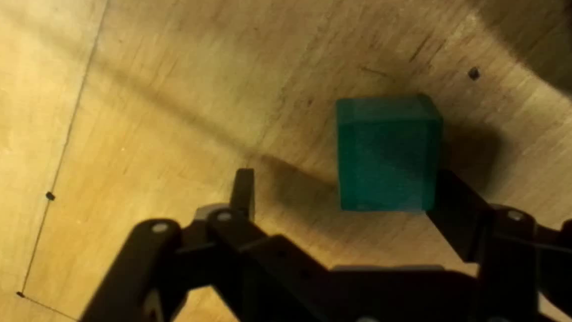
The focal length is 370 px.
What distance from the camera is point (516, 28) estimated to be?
0.549 feet

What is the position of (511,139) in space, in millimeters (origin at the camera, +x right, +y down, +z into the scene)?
(114, -11, 189)

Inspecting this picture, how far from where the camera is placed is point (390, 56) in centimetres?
17.9

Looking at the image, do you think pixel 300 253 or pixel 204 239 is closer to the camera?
pixel 300 253

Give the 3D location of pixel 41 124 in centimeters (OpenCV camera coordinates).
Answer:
(-14.9, -2.2, 22.0)

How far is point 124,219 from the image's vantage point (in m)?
0.244

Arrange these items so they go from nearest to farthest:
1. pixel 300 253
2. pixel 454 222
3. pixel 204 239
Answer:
pixel 300 253
pixel 204 239
pixel 454 222

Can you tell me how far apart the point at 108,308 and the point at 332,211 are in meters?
0.156

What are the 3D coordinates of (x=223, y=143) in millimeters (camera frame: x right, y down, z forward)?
(-36, -10, 210)

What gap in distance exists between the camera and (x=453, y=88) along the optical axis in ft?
0.596

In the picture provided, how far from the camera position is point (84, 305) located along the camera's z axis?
289 millimetres

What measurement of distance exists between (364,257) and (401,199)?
0.082 meters

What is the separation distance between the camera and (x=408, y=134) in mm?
150

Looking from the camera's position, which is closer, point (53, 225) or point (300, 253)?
point (300, 253)

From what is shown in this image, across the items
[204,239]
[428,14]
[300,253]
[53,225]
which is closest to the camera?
[300,253]

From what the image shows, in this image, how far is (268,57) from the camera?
0.610ft

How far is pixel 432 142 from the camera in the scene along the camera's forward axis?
150mm

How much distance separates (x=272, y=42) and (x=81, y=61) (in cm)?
10.7

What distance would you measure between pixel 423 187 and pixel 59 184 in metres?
0.223

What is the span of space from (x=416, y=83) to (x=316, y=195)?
82 millimetres

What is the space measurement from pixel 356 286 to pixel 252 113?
0.132m

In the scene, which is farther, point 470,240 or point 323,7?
point 323,7

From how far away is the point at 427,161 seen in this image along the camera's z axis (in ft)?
0.504
